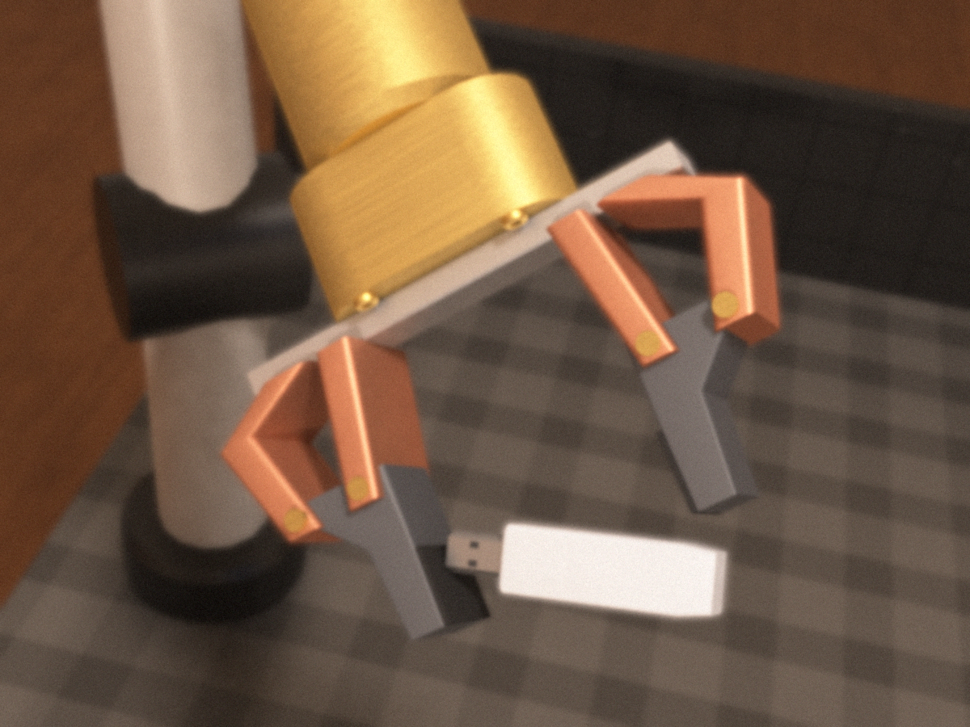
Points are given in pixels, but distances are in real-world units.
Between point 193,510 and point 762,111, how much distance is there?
1.420 ft

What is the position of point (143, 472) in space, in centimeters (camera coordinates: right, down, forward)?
(-17.6, 5.6, 69.0)

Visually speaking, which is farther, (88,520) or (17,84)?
(17,84)

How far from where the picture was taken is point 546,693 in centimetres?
60.7

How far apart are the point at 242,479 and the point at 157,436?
0.327 m

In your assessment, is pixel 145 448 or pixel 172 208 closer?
pixel 172 208

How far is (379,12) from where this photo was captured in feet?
0.847

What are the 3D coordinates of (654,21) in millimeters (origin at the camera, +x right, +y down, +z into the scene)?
(333, -672, 2632)

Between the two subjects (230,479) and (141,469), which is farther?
(141,469)

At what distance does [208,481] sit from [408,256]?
35.2cm

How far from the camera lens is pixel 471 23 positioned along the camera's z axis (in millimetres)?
836

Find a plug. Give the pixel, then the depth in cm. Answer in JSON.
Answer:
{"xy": [596, 568], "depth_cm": 24.3}

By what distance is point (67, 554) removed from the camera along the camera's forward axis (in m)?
0.644

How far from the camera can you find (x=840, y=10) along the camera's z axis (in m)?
2.753

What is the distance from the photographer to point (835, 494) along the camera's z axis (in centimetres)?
72.6

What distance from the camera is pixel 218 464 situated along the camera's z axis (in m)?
0.578

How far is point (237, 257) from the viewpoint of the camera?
507mm

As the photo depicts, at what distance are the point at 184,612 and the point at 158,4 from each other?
0.278 m
